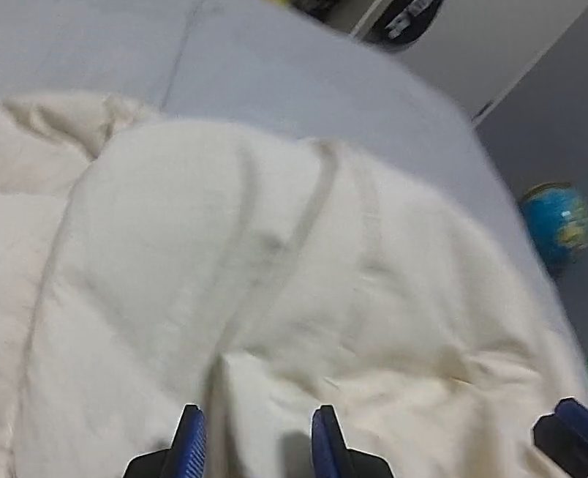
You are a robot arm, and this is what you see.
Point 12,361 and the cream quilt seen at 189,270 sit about 6.9 cm from each other.
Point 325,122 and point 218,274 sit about 34.4 cm from each other.
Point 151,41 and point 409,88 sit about 51.8 cm from each other.
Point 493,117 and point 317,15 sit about 113.2 cm from each other.
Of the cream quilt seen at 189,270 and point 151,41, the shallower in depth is the cream quilt seen at 189,270.
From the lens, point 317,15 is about 169.7 cm away.
